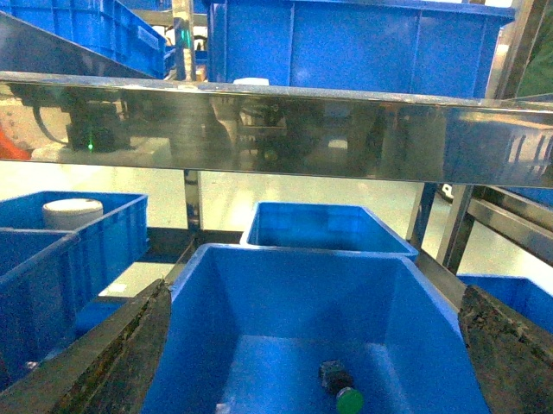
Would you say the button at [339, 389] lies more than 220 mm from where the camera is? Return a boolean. True
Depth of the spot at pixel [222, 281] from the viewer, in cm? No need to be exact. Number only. 60
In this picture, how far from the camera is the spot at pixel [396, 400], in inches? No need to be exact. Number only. 20
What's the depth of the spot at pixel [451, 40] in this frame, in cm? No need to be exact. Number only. 53
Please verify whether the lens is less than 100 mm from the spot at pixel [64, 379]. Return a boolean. True
